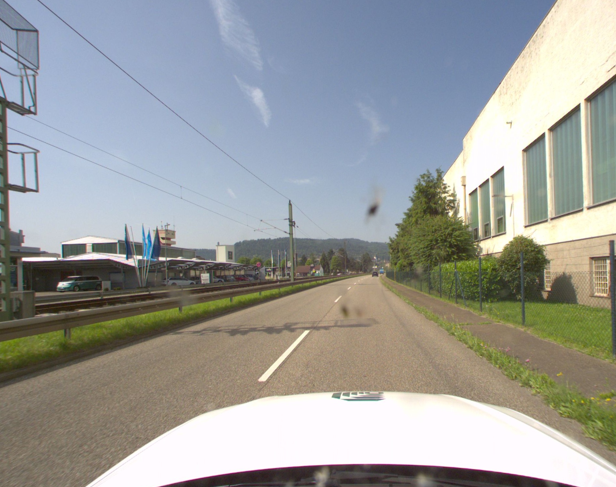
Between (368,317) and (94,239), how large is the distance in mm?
63419

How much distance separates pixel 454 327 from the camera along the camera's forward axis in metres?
7.23

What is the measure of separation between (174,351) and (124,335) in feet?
5.99

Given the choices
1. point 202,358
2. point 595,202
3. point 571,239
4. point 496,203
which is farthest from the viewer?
point 496,203

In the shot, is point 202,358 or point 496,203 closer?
point 202,358

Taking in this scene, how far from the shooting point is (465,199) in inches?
986

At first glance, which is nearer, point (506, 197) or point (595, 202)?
point (595, 202)

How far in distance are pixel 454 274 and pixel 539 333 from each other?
21.5 feet

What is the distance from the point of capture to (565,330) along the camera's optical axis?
18.7ft

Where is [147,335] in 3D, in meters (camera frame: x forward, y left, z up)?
(8.14, 3.80, -2.22)

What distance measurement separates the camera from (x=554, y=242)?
1234cm

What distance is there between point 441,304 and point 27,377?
1223 cm

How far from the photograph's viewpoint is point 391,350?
580cm

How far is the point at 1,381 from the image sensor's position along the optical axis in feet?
16.7

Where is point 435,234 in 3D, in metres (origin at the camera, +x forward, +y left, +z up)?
(19.23, -8.14, 0.60)

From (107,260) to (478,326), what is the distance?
43626 millimetres

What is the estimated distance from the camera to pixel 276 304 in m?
15.4

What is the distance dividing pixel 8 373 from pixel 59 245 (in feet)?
225

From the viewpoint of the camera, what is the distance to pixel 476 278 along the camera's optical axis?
11.8m

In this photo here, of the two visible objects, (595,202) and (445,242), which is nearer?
(595,202)

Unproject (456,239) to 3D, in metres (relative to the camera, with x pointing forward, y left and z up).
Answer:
(18.45, -9.18, 0.25)

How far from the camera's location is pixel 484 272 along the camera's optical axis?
11598 millimetres

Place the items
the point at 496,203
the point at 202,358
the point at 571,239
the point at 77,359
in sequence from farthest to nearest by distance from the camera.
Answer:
the point at 496,203, the point at 571,239, the point at 77,359, the point at 202,358
